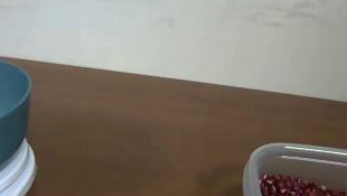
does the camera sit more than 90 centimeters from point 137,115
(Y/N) N.
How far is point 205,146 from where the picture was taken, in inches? Depth: 17.9 inches.
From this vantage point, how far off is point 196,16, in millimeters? It's 586 millimeters away.
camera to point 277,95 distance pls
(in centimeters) Close to 60.8 centimeters.
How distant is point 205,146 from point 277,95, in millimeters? My estimate is 214 millimeters.
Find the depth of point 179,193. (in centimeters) It's roughly 37.0 centimeters from the lens.
